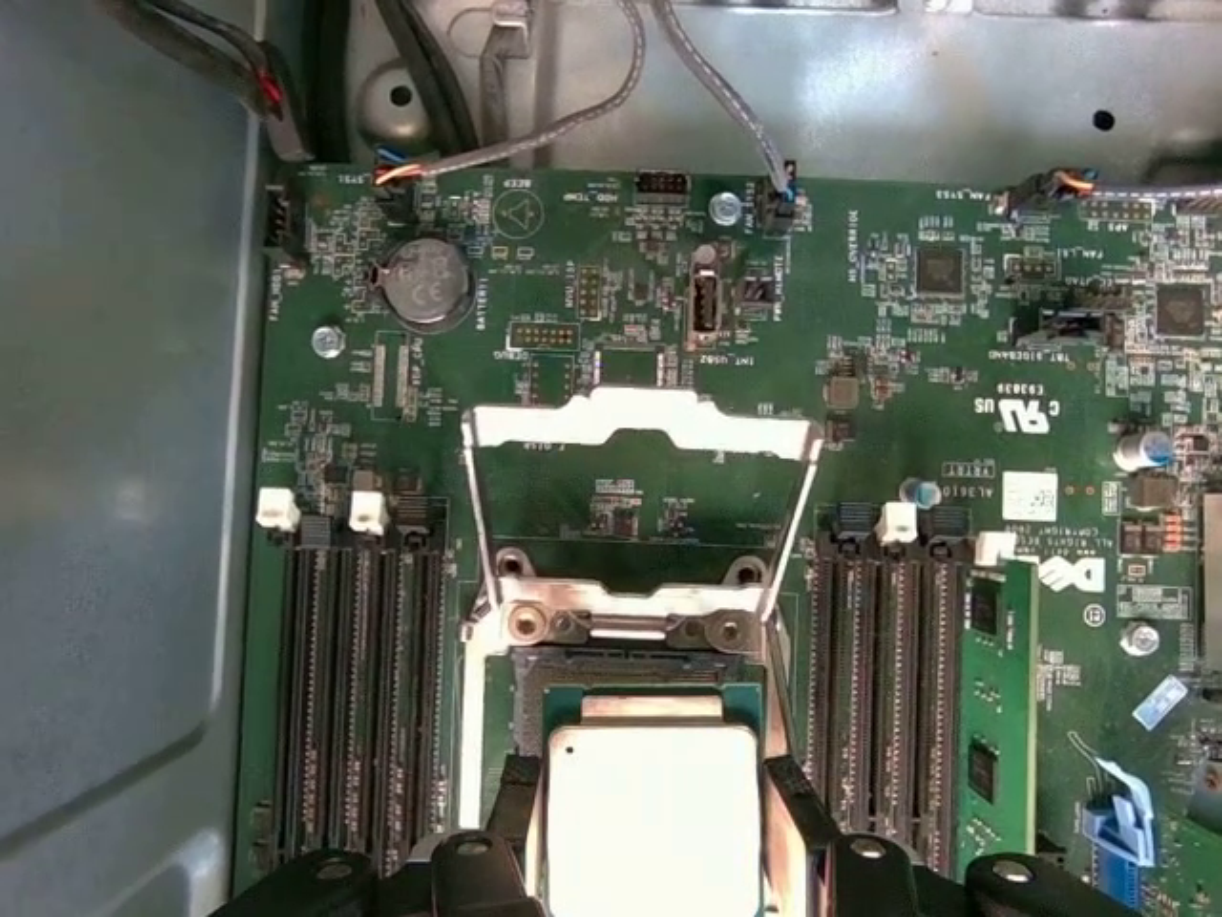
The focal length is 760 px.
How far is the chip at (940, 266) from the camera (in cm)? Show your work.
Physical size ≈ 1.2 cm
Edge pixels: (940, 245), (940, 293)
Size in the image = 293 - 245 = 48 px
Depth = focal length * physical size / size in the image = 760 * 1.2 / 48 = 19.0 cm
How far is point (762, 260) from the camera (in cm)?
18.2
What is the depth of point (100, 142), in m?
0.128
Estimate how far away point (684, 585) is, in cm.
17.8
